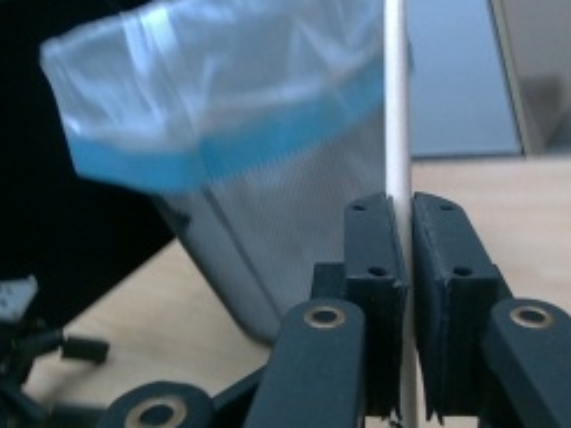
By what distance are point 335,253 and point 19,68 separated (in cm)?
127.3

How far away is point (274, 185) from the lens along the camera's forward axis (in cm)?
34.7

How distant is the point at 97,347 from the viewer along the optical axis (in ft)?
1.706

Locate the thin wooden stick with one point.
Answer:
(396, 76)

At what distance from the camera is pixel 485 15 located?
56.50 inches

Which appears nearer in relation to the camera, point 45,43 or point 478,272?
point 478,272

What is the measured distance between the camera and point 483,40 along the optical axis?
1482mm

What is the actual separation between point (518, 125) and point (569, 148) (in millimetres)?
220

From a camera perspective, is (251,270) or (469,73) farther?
(469,73)

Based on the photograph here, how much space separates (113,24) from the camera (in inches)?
11.16

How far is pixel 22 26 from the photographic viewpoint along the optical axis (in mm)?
1360

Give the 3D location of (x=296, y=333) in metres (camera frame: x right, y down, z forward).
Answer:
(0.002, 0.015, 0.067)

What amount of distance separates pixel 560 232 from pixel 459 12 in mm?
1277

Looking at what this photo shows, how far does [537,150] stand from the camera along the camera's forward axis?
1.658 metres

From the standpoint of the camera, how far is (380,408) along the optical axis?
0.263 feet

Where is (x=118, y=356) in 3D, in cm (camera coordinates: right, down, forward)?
(-16.2, 14.1, 53.2)

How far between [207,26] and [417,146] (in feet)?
5.584

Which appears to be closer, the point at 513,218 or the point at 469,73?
the point at 513,218
